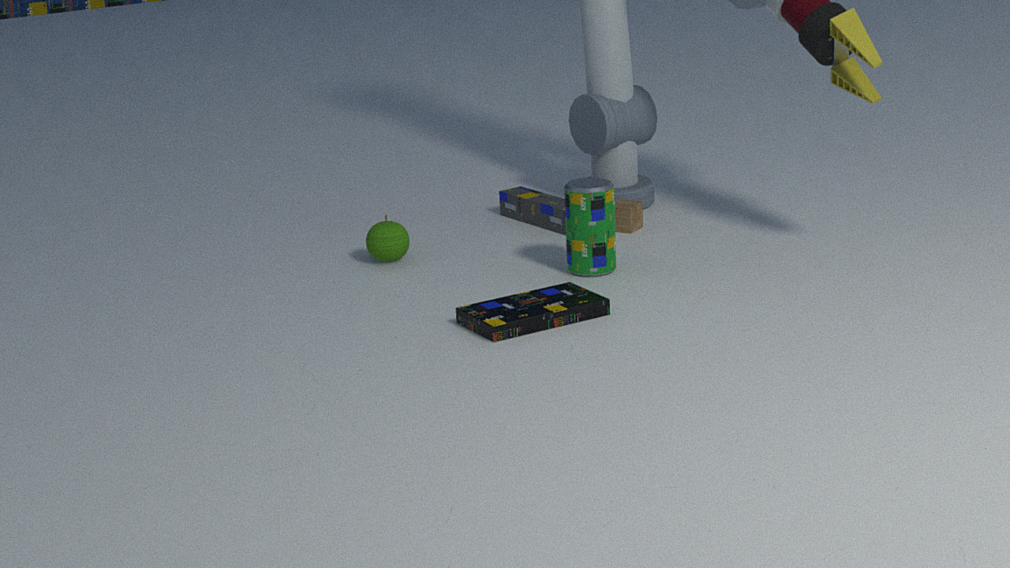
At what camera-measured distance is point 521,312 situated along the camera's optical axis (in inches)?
85.36

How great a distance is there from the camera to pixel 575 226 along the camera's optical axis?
234.6 cm

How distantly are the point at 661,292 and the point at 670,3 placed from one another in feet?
8.032

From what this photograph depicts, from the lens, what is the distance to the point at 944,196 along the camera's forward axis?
2670 mm

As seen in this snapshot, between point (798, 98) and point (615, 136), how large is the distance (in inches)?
34.56

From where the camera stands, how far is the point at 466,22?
14.671 ft

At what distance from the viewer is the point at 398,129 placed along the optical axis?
330.1 cm

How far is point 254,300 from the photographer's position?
2339 mm

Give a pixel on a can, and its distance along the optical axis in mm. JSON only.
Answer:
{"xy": [590, 227], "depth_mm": 2340}

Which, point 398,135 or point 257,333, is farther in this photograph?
point 398,135

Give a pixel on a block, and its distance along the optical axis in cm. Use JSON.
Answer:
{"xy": [628, 215], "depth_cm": 255.1}

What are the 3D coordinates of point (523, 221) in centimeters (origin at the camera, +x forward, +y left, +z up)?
(264.1, -2.8, 9.3)

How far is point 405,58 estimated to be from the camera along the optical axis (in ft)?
13.174

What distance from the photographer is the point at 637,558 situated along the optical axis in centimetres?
156.4

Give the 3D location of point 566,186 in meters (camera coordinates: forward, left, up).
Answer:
(2.351, -0.081, 0.129)

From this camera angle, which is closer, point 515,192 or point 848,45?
point 848,45

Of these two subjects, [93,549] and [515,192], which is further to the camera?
[515,192]

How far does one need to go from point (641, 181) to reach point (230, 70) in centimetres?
154.5

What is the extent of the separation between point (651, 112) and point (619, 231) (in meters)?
0.212
